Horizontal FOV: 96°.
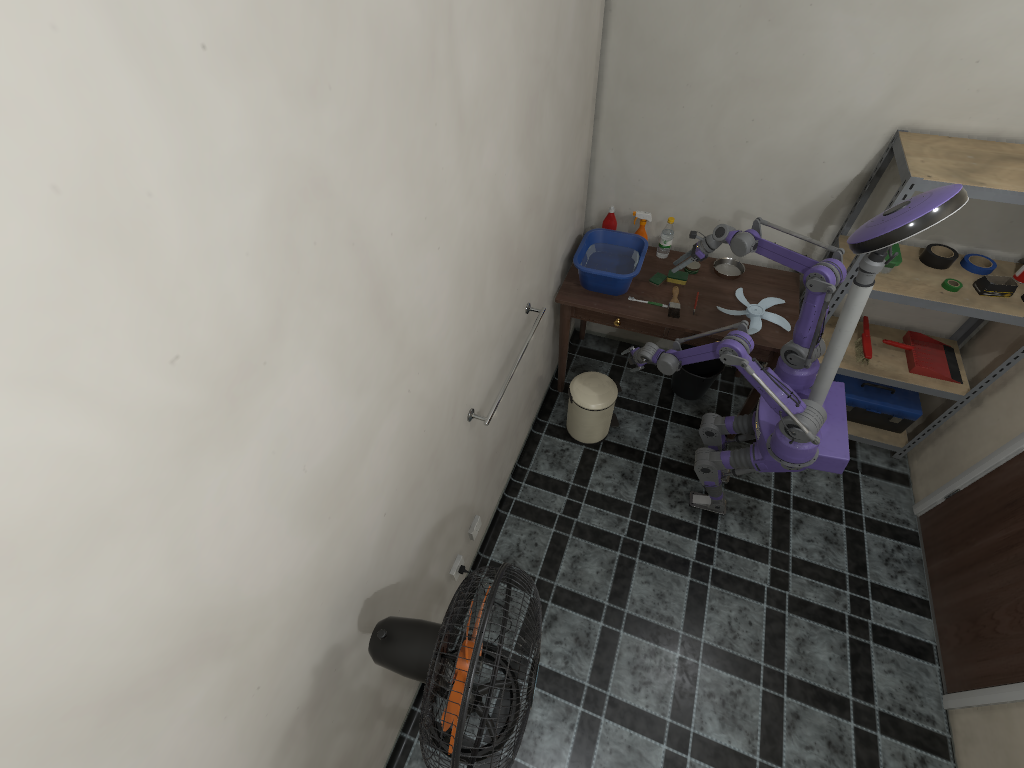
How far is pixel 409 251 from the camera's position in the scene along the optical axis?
95.4cm

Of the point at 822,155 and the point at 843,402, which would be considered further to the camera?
the point at 822,155

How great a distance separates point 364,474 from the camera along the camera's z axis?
1020 mm

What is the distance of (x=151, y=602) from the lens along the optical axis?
0.60m

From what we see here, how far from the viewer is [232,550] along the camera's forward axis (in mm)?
706

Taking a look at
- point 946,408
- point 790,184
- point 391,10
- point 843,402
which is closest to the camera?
point 391,10

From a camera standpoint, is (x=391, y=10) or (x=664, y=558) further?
(x=664, y=558)

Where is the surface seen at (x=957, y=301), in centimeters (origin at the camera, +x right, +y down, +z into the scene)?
(174.5, -32.3, 181.2)

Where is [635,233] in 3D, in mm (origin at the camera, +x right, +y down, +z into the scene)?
(642, -782, 2405)

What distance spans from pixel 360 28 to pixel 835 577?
2.65 metres

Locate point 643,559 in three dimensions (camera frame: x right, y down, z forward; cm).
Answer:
(62.8, 83.8, 221.0)

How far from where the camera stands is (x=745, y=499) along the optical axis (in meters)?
2.38

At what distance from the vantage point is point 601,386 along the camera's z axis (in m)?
2.39

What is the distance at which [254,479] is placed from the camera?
2.330 feet

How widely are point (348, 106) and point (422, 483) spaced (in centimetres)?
96.3

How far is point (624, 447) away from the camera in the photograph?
8.529ft

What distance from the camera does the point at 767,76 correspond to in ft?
5.90

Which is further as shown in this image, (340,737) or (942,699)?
(942,699)

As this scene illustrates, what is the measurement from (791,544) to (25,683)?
2588 mm

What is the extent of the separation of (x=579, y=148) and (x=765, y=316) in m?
1.13

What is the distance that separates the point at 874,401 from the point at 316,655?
107.61 inches

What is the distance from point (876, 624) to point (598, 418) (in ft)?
4.84

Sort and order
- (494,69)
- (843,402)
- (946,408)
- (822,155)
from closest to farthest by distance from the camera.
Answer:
(494,69) → (843,402) → (822,155) → (946,408)
